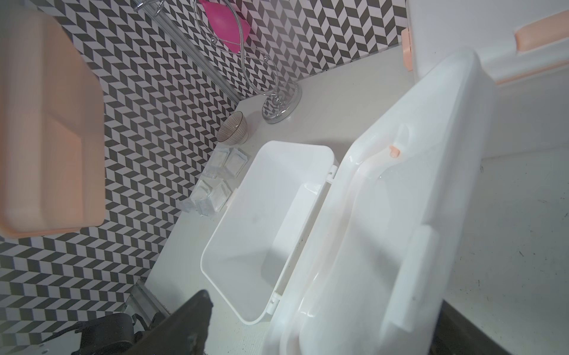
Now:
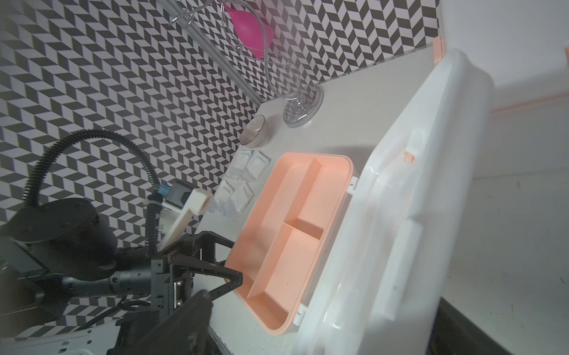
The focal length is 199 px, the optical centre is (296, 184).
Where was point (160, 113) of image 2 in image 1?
[128, 108]
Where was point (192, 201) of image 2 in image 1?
moved
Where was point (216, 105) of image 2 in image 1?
[191, 101]
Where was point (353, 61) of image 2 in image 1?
[330, 58]
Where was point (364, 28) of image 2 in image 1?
[339, 26]
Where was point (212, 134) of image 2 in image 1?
[188, 132]
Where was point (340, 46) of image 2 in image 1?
[318, 43]
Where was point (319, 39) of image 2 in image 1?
[296, 35]
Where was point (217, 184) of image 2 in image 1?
[193, 184]
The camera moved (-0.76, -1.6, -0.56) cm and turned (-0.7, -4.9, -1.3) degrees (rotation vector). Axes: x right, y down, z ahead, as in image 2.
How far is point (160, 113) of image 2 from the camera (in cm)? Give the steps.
In image 1: (128, 108)
Lens distortion: small
Corrected for the turn = (128, 108) rotated by (0.7, 4.9, 1.3) degrees = (156, 107)
Parallax in y = 107 − 113 = -6 px, too small to triangulate
Depth ≈ 62.9 cm
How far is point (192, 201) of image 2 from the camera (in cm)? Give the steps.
In image 1: it moved, so can't triangulate
Depth ≈ 26.7 cm
